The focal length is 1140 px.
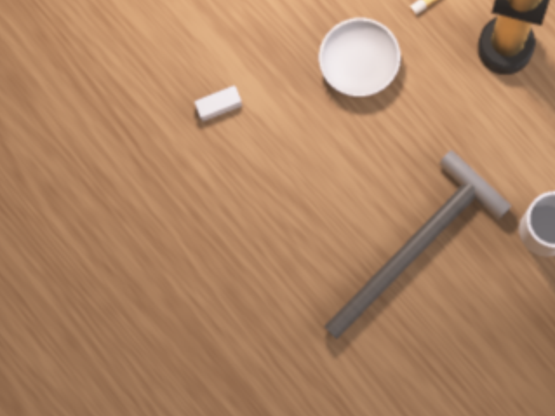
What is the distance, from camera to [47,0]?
163.5 centimetres

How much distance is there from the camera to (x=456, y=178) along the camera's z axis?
4.977ft

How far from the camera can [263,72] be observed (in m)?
1.588

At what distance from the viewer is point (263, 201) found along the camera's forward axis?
61.17 inches

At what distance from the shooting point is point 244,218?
155.1 cm

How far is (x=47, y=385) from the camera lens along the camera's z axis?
153.2 centimetres

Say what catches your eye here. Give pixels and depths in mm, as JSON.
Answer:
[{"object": "hammer", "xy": [423, 237], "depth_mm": 1500}]

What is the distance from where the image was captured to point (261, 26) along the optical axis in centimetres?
160.0
